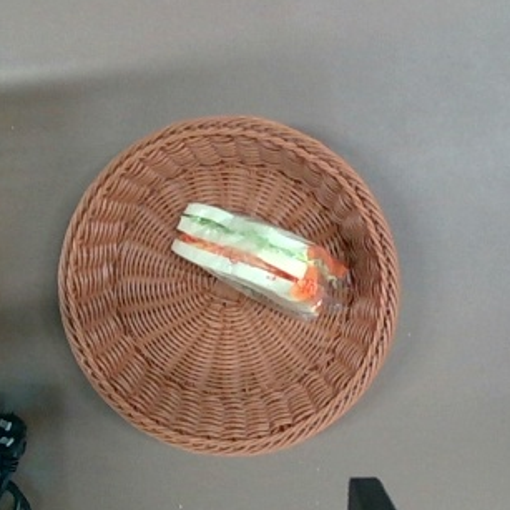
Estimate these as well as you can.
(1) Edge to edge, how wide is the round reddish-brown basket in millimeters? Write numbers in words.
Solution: Two hundred ninety-one millimetres
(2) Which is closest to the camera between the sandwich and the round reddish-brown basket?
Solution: The sandwich
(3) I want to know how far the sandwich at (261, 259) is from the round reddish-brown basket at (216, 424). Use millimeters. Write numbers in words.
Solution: One hundred eighty-three millimetres
